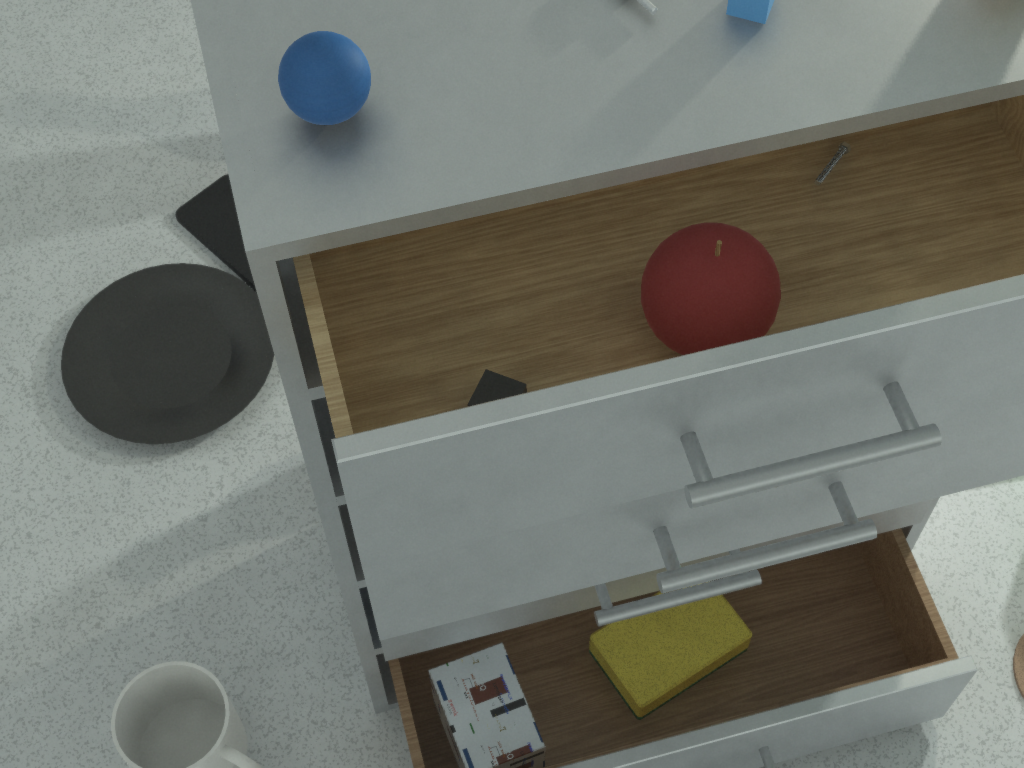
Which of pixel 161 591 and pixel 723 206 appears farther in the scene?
pixel 161 591

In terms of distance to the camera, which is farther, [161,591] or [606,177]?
[161,591]

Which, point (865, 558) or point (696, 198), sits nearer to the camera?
point (696, 198)

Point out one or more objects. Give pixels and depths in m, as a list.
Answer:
- bolt [833, 162]: 0.837 m
- ball [324, 78]: 0.667 m

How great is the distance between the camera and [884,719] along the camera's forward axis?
1.152m

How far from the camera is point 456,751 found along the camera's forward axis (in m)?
1.140

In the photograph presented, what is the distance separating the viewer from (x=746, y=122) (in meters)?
0.699

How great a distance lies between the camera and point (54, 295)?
4.701 ft

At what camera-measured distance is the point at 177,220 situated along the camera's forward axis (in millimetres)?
1473

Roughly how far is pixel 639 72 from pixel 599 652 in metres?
0.602

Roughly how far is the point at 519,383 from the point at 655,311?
0.077m

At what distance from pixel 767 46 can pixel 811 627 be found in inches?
25.25

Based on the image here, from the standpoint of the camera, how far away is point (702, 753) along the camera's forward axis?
109.4 centimetres

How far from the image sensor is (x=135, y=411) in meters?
1.356

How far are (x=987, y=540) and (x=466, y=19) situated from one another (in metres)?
0.773

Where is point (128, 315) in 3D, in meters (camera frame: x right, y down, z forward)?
(-0.365, -0.065, 1.412)

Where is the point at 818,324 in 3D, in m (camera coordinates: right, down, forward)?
(0.136, -0.026, 0.657)

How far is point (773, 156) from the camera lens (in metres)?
0.845
